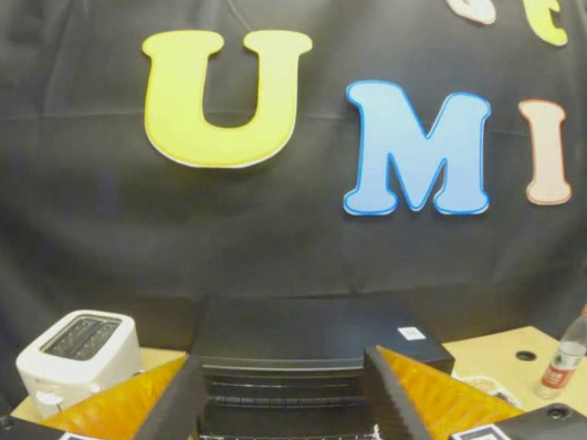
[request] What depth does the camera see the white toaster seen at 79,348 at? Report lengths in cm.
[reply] approx. 42.4 cm
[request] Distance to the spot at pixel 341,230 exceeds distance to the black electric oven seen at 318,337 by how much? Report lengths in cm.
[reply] approx. 26.1 cm
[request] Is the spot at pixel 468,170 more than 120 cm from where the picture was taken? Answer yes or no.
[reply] no
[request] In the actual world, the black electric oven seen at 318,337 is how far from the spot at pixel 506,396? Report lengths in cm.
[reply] approx. 41.8 cm
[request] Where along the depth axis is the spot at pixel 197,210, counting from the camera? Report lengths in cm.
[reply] approx. 68.3 cm
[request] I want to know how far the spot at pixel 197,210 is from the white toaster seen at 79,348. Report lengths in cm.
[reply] approx. 37.6 cm
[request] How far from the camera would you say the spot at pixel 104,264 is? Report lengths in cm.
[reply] approx. 67.2 cm
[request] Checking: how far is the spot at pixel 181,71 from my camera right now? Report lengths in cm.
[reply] approx. 63.2 cm
